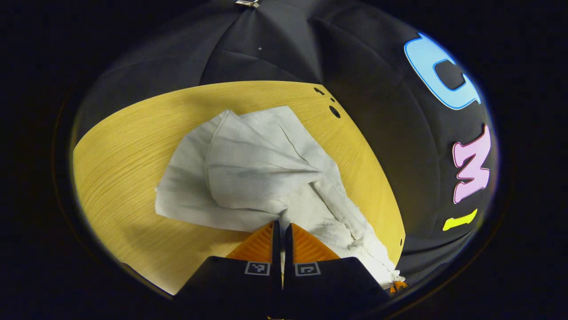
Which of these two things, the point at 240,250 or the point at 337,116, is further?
the point at 337,116

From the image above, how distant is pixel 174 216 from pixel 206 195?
0.04m

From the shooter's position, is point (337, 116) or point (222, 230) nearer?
point (222, 230)

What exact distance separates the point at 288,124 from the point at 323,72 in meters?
0.42

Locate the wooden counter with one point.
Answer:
[120,155]

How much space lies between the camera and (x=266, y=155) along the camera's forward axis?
0.16 m

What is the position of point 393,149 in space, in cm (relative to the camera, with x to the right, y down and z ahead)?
(41.9, -5.6, 42.0)

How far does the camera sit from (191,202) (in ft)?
0.34

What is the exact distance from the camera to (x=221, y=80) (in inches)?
15.76

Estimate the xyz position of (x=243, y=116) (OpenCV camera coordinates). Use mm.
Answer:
(-54, -69, 177)

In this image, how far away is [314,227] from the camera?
15.9 cm

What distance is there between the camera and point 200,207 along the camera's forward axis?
106mm

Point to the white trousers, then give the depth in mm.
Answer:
(262, 164), 155 mm

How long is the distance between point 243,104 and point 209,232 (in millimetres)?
197

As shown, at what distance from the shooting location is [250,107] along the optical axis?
0.657 ft

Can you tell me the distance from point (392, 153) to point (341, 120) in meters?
0.27

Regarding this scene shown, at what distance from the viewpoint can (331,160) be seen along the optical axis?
0.24m

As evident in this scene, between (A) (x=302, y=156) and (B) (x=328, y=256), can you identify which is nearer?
(B) (x=328, y=256)

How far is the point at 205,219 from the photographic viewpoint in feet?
0.34
